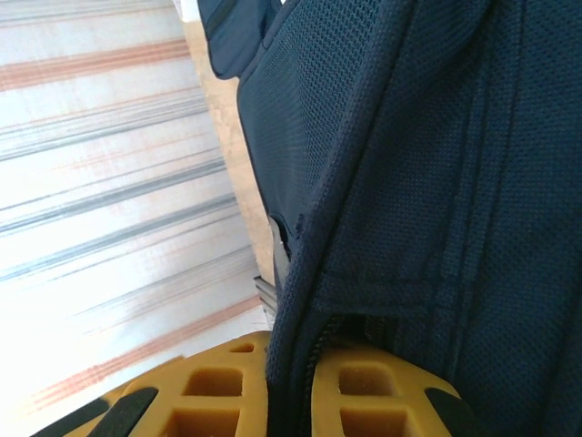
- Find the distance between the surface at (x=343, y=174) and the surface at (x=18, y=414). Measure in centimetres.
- Roughly 82 cm.
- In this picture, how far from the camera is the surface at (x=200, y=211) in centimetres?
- Roughly 71 cm.
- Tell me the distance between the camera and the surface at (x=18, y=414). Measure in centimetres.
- Roughly 62 cm.
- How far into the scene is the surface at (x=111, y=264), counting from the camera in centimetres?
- Roughly 65 cm.
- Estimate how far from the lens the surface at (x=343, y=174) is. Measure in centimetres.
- Roughly 6 cm.
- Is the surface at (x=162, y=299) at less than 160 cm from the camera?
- Yes.
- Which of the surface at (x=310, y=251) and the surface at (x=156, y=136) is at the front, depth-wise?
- The surface at (x=310, y=251).
